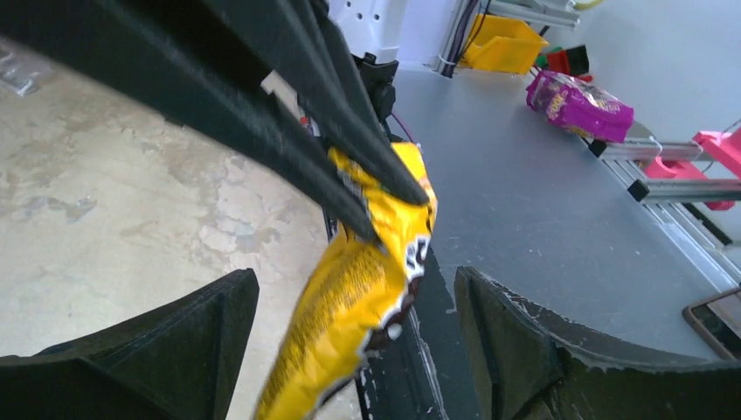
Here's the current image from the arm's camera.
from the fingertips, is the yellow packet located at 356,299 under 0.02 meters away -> No.
